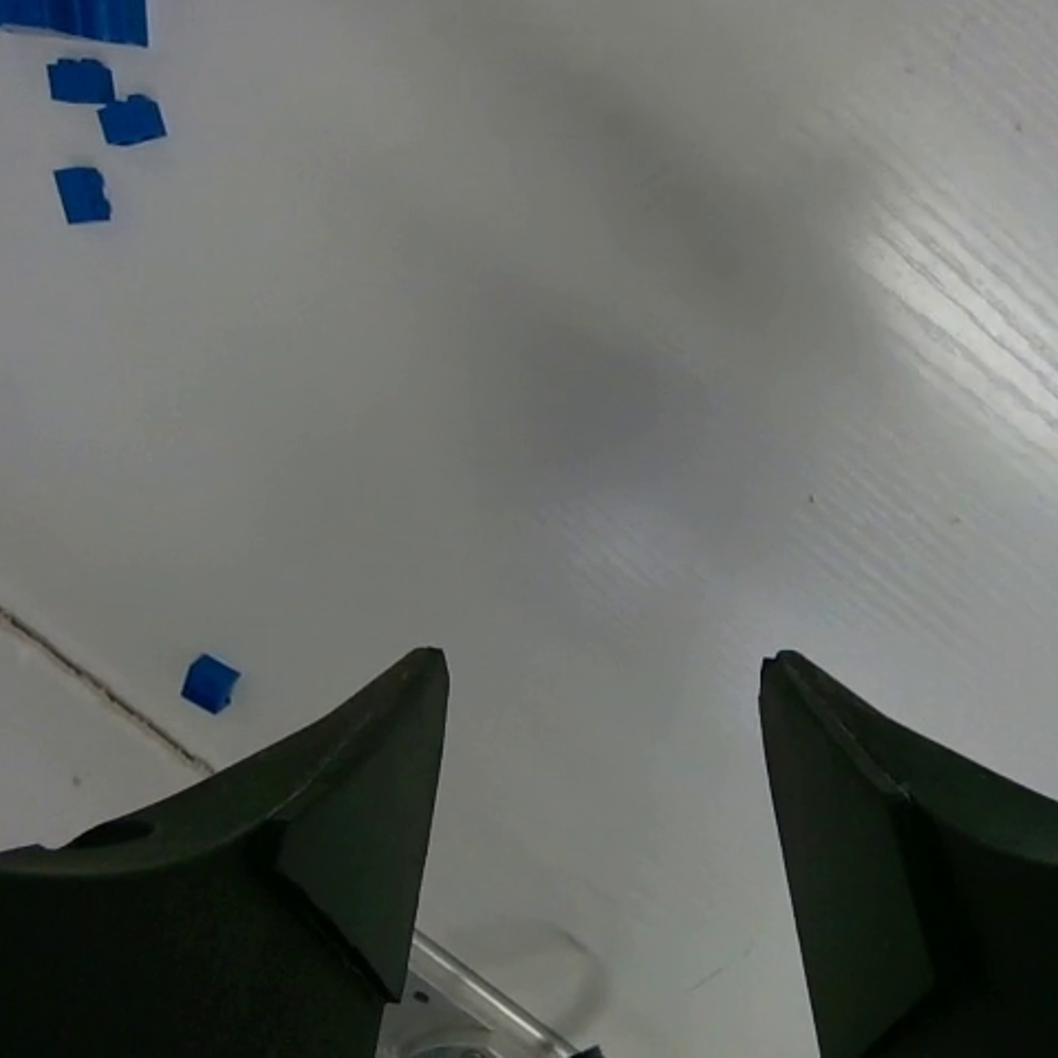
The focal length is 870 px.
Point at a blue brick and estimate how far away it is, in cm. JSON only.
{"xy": [76, 78], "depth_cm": 25.2}
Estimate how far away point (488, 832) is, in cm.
32.3
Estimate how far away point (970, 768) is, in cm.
9.1
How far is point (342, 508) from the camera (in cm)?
28.8
